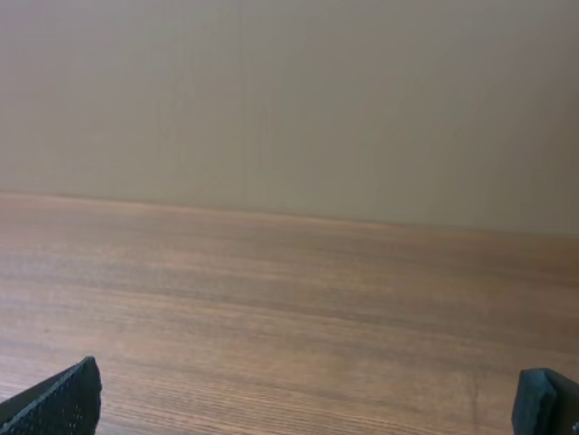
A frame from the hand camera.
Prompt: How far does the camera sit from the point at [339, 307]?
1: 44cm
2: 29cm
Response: 1: 44cm

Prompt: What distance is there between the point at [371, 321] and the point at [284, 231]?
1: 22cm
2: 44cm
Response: 1: 22cm

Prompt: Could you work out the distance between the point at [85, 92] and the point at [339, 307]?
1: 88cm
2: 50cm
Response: 2: 50cm

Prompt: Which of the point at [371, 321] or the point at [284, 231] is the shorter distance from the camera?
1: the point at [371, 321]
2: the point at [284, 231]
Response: 1: the point at [371, 321]

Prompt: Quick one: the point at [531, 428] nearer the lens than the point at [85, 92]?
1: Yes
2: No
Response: 1: Yes

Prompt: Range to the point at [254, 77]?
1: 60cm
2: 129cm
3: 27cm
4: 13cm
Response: 1: 60cm

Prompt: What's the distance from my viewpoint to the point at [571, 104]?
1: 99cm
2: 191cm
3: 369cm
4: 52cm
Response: 4: 52cm

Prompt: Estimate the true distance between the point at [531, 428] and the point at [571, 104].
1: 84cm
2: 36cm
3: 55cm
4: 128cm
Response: 3: 55cm

